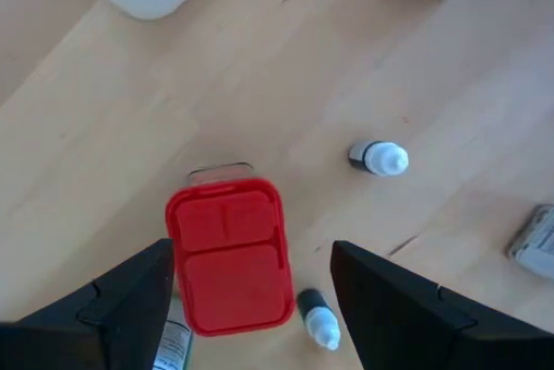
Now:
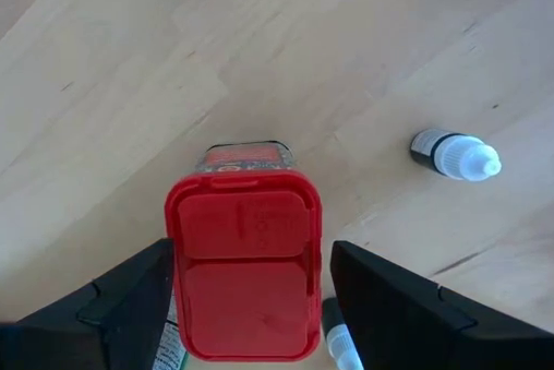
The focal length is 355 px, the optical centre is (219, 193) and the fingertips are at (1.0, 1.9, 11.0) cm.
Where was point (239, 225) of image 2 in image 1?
[223, 220]
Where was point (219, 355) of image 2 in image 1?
[217, 329]
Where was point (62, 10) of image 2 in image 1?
[59, 73]
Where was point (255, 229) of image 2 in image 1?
[236, 222]
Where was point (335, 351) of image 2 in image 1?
[313, 327]
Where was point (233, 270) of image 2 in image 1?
[222, 256]
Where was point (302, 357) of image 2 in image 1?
[283, 321]
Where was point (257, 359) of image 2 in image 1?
[248, 329]
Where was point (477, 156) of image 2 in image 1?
[392, 155]
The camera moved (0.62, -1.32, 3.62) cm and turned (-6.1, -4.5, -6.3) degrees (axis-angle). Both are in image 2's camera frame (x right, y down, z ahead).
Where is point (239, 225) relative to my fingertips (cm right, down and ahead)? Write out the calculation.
In image 1: (223, 220)
Lens distortion: small
With the camera's turn undone = (223, 220) rotated by (6.1, 4.5, 6.3) degrees = (250, 184)
Disparity in y = 184 − 225 = -41 px
Pixels from centre = 184 − 193 = -9 px
Depth = (focal length × move down − pixels from centre × move ahead) / disparity = (355 × (-1.32) − (-9) × 3.62) / (-41) = (-468.6 − (-32.58)) / (-41) = -436.02 / (-41) = 10.6 cm
Right of the camera = (x − centre x) × depth / focal length = (239 − 219) × 10.6 / 355 = 0.6 cm
Down from the camera = (y − centre y) × depth / focal length = (225 − 193) × 10.6 / 355 = 1.0 cm
Offset = (right, down, depth) − fingertips = (0.6, 1.0, 10.6) − (1.0, 1.9, 11.0) = (-0.4, -0.9, -0.4) cm
Between the fingers? maybe
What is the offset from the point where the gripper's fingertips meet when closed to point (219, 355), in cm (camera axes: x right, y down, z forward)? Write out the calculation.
In image 1: (217, 329)
Lens distortion: small
With the camera's turn undone = (217, 329) rotated by (6.1, 4.5, 6.3) degrees = (232, 288)
Disparity in y = 288 − 355 = -67 px
Pixels from centre = 288 − 193 = 95 px
Depth = (focal length × move down − pixels from centre × move ahead) / disparity = (355 × (-1.32) − 95 × 3.62) / (-67) = (-468.6 − 343.9) / (-67) = -812.5 / (-67) = 12.1 cm
Right of the camera = (x − centre x) × depth / focal length = (219 − 219) × 12.1 / 355 = 0.0 cm
Down from the camera = (y − centre y) × depth / focal length = (355 − 193) × 12.1 / 355 = 5.5 cm
Offset = (right, down, depth) − fingertips = (0.0, 5.5, 12.1) − (1.0, 1.9, 11.0) = (-1.0, 3.6, 1.1) cm
Between the fingers? no
